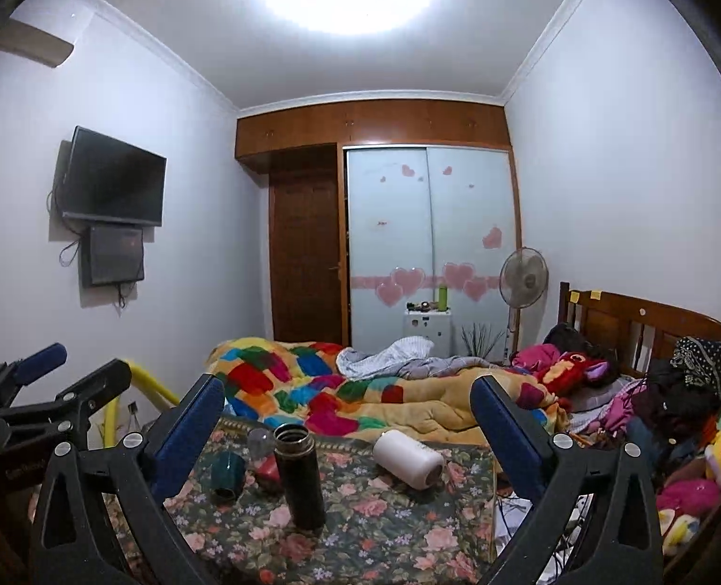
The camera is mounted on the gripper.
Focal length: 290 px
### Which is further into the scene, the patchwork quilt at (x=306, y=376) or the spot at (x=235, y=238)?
That would be the spot at (x=235, y=238).

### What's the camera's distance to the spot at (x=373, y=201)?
That's 236 cm.

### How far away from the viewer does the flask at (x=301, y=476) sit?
Its depth is about 35 cm.

